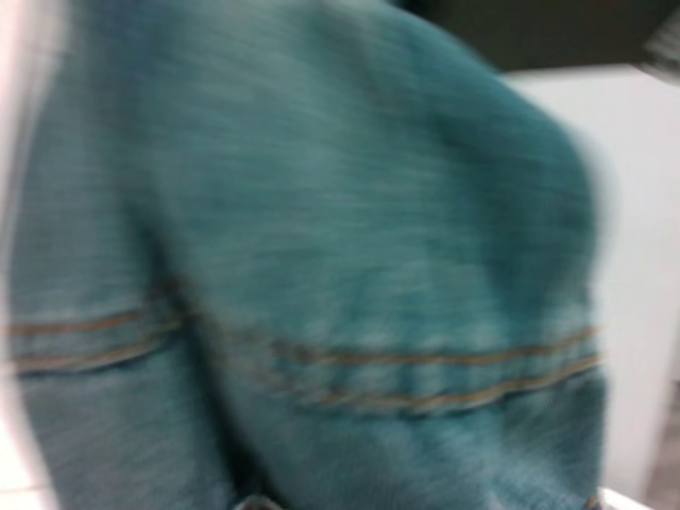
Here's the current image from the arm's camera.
Need depth of point column 662, row 186 from the camera.
1. 72 centimeters 2. 25 centimeters 3. 36 centimeters 4. 50 centimeters
1. 72 centimeters
Need depth of point column 630, row 225 from the camera.
1. 72 centimeters 2. 144 centimeters
1. 72 centimeters
Need depth of point column 631, row 384 from the camera.
1. 44 centimeters 2. 120 centimeters 3. 73 centimeters
3. 73 centimeters
Need depth of point column 625, row 380 from the camera.
1. 73 centimeters 2. 114 centimeters
1. 73 centimeters
Need depth of point column 638, row 171 from the camera.
1. 71 centimeters 2. 7 centimeters 3. 33 centimeters 4. 16 centimeters
1. 71 centimeters
Need depth of point column 667, row 213 from the camera.
1. 36 centimeters 2. 71 centimeters
2. 71 centimeters
What depth would a depth sensor at the camera report for point column 630, row 271?
1. 73 centimeters 2. 40 centimeters 3. 243 centimeters 4. 133 centimeters
1. 73 centimeters
